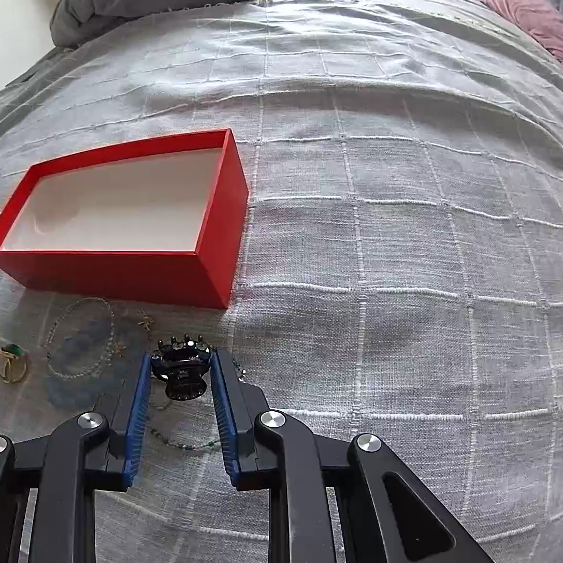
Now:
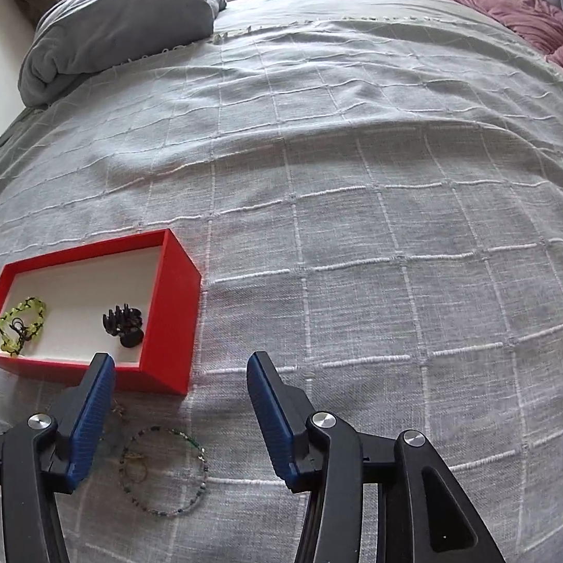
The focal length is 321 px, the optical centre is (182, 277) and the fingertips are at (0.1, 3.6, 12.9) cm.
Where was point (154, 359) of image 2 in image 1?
[209, 249]
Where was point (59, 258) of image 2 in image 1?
[96, 157]
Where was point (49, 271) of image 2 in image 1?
[82, 171]
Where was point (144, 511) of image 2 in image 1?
[165, 445]
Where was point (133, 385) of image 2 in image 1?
[173, 289]
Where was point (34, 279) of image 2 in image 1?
[63, 180]
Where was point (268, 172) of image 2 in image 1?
[317, 112]
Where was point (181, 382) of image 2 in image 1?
[225, 292]
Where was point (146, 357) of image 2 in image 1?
[203, 242]
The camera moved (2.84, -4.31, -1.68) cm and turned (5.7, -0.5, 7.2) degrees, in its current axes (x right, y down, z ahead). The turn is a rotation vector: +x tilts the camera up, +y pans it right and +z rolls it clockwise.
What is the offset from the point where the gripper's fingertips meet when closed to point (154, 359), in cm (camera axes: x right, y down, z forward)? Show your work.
In image 1: (209, 249)
Lens distortion: small
With the camera's turn undone = (209, 249) rotated by (-5.7, 0.5, -7.2) degrees = (210, 278)
Parallax in y = 278 − 359 = -81 px
Pixels from centre = 278 − 277 = 1 px
Depth = (focal length × move down − pixels from centre × move ahead) / parallax = (321 × (-4.31) − 1 × (-1.68)) / (-81) = (-1383.51 − (-1.68)) / (-81) = -1381.83 / (-81) = 17.1 cm
Right of the camera ≈ -1.6 cm
Down from the camera ≈ 4.5 cm
Offset = (right, down, depth) − fingertips = (-1.6, 4.5, 17.1) − (0.1, 3.6, 12.9) = (-1.7, 0.9, 4.2) cm
If I closed now, would that point be between the fingertips? no
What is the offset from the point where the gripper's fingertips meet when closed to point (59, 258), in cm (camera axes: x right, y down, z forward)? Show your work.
In image 1: (96, 157)
Lens distortion: too large to triangulate
Estimated depth ≈ 24.8 cm
Right of the camera ≈ -10.0 cm
Down from the camera ≈ -1.6 cm
Offset = (right, down, depth) − fingertips = (-10.0, -1.6, 24.8) − (0.1, 3.6, 12.9) = (-10.1, -5.2, 11.9) cm
If I closed now, would that point be between the fingertips? no
